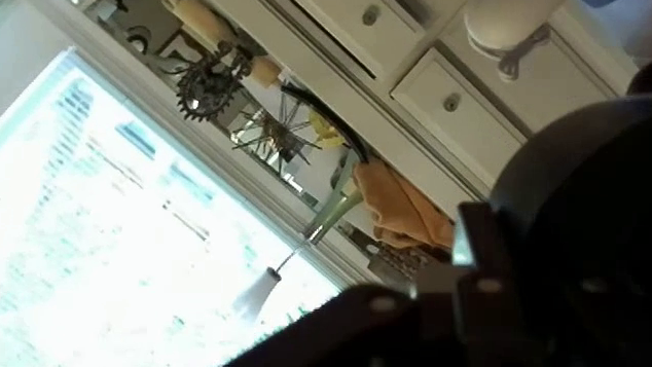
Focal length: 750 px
[request] How far is pixel (507,283) located from pixel (286,248) (centimetres)? Answer in JSON.
[reply] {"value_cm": 191}
[request] Does pixel (286,248) appear closer to the camera than pixel (481,118) in this picture? Answer in JSON.
[reply] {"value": false}
[request] distance camera pixel (173,100)
I need it in centimetres. Answer in JSON.
[reply] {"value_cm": 188}
